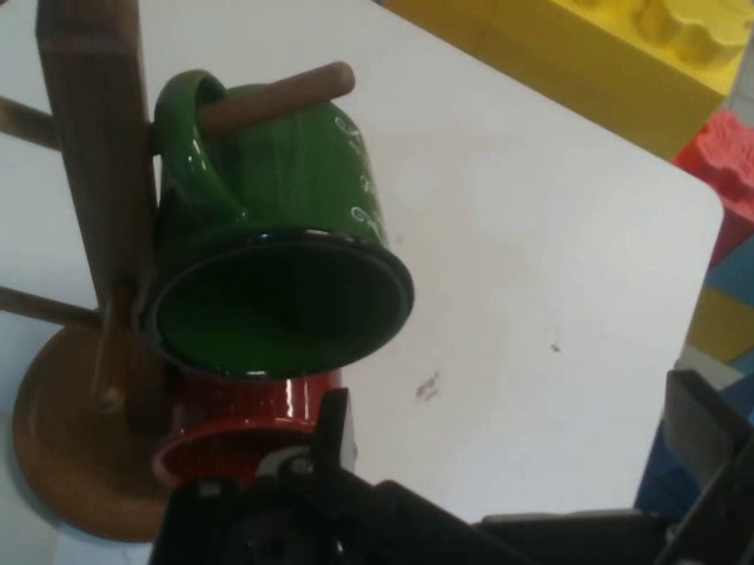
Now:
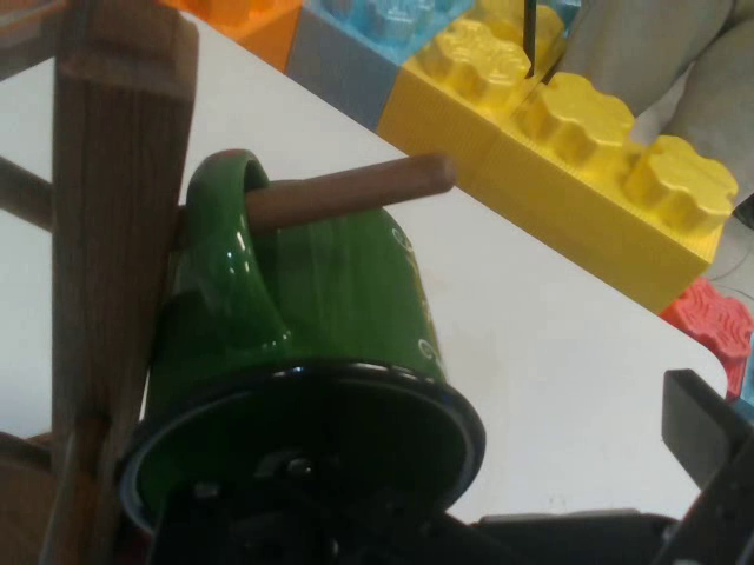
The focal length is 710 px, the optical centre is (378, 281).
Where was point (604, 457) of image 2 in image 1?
[596, 291]
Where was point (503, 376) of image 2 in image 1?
[502, 227]
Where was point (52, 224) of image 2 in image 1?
[59, 146]
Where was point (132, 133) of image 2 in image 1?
[99, 81]
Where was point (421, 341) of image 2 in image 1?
[354, 209]
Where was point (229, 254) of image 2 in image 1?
[189, 158]
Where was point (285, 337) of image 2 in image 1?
[244, 214]
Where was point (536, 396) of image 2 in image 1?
[533, 242]
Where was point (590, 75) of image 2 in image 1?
out of view
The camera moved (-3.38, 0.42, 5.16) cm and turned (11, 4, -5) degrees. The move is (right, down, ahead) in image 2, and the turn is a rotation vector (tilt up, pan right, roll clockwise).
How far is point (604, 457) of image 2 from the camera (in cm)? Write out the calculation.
Same point in image 1: (596, 291)
Lens distortion: small
With the camera's turn undone = (596, 291) rotated by (-11, -4, 5) degrees = (540, 445)
Parallax in x = 540 - 604 = -64 px
Pixels from centre = 540 - 378 = 162 px
Depth = (focal length * move right - pixels from centre * move ahead) / parallax = (710 * (-3.38) - 162 * 5.16) / (-64) = (-2399.8 - 835.92) / (-64) = -3235.72 / (-64) = 50.6 cm
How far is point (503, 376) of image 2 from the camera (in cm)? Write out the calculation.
Same point in image 1: (502, 227)
Lens distortion: small
With the camera's turn undone = (502, 227) rotated by (-11, -4, 5) degrees = (450, 372)
Parallax in x = 450 - 503 = -53 px
Pixels from centre = 450 - 378 = 72 px
Depth = (focal length * move right - pixels from centre * move ahead) / parallax = (710 * (-3.38) - 72 * 5.16) / (-53) = (-2399.8 - 371.52) / (-53) = -2771.32 / (-53) = 52.3 cm
